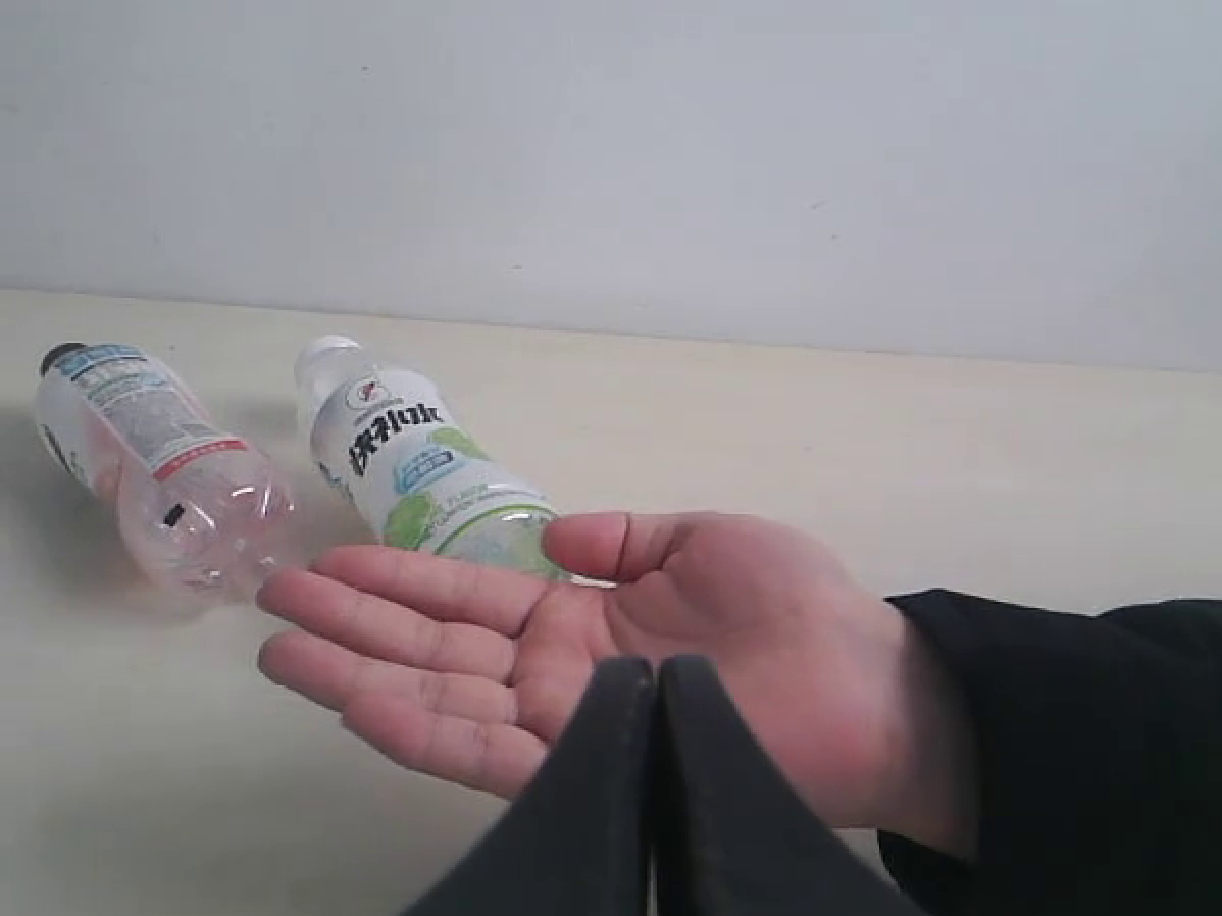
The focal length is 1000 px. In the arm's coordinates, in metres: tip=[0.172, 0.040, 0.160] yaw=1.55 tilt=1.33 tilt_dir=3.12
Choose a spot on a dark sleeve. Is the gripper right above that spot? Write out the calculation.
Dark sleeve: at (1102, 753)
Where the gripper would land: below the picture
Gap right in the picture ≈ 0.104 m
Gap up in the picture ≈ 0.065 m
Picture right, in the arm's axes = (cos(yaw), sin(yaw)) = (cos(1.55), sin(1.55)) = (0.021, 1.000)
Picture up, in the arm's axes = (-sin(yaw), cos(yaw)) = (-1.000, 0.021)
Move = gap right × picture right + gap up × picture up = 0.104 × (0.021, 1.000) + 0.065 × (-1.000, 0.021) = (-0.063, 0.105) m
Target = tip + move = (0.172, 0.040) + (-0.063, 0.105) = (0.109, 0.145) m
Length of the move = √((-0.063)² + 0.105²) = 0.122 m
Lined up (within 0.02 m)? 0.122 ≥ 0.02, so no
